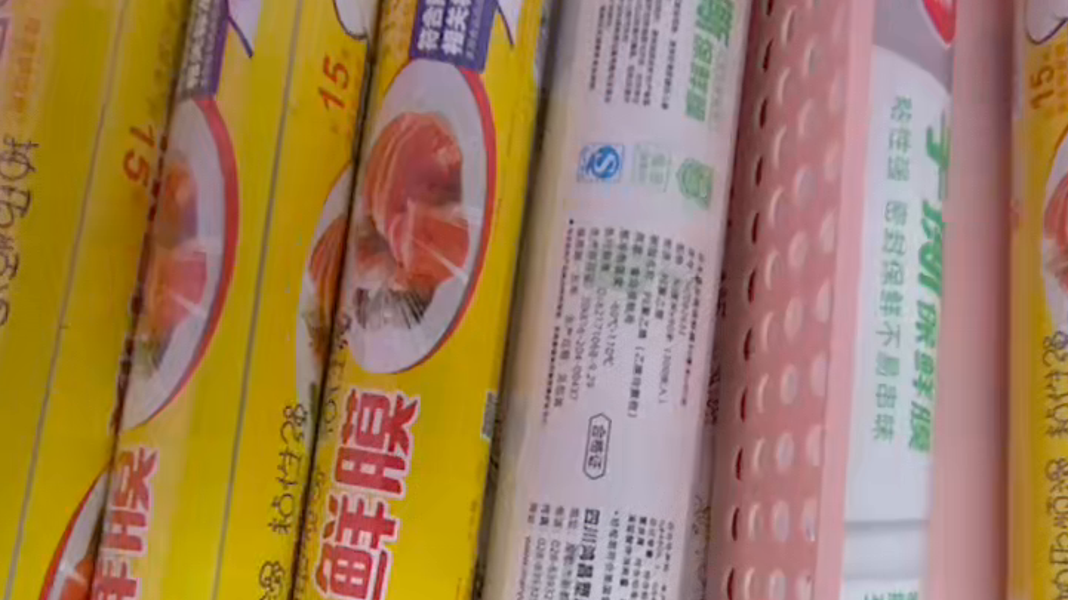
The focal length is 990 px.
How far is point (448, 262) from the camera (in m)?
0.226
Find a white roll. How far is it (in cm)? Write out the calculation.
Pixel: (605, 399)
Edge pixels: (511, 354), (706, 378)
Size in pixels = √((706 - 511)² + (378 - 354)²) = 196 px
Physical size ≈ 4.6 cm
Depth = focal length × physical size / size in pixels = 990 × 4.6 / 196 = 23.2 cm
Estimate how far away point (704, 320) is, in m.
0.239
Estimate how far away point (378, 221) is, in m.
0.228
